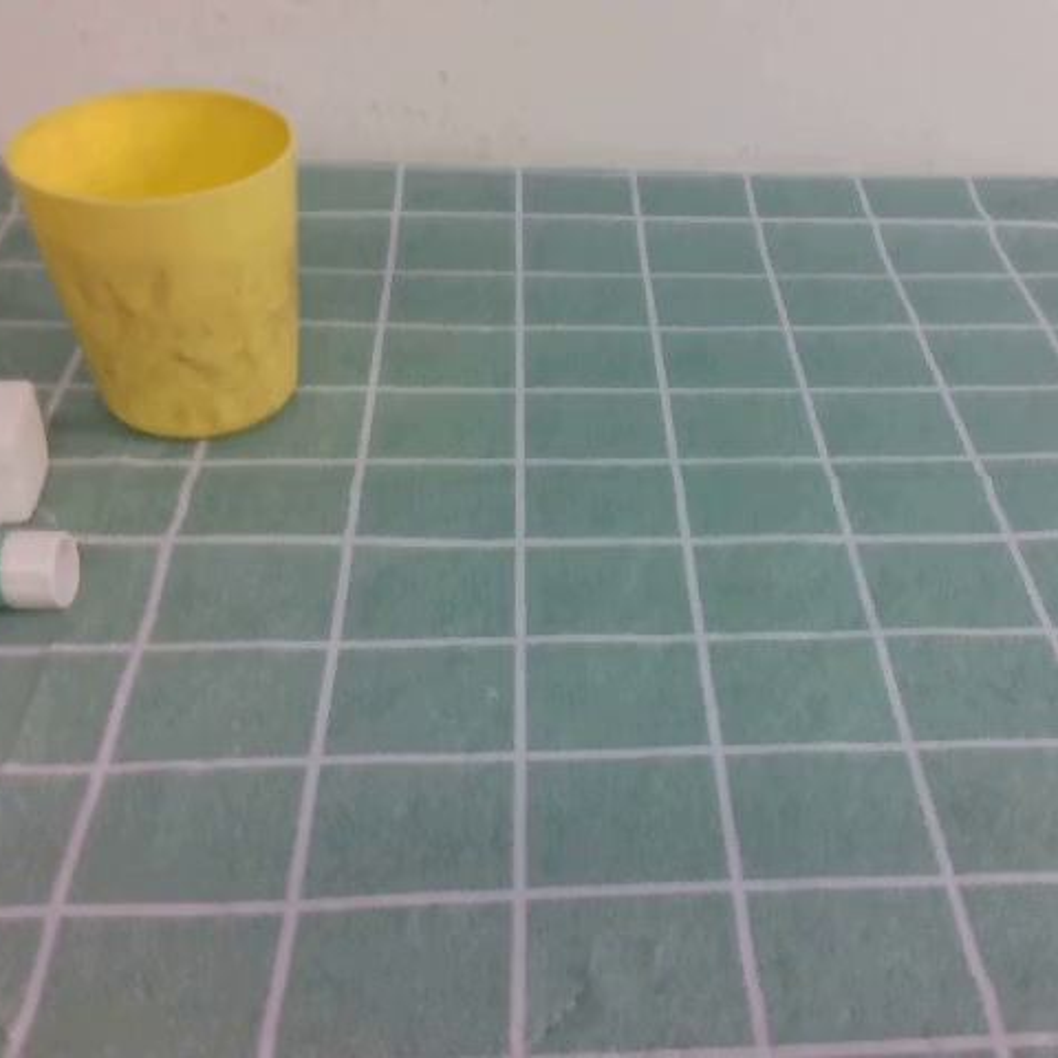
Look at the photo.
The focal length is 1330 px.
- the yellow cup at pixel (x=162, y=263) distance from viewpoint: 37 centimetres
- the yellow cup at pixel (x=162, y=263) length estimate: 11 centimetres
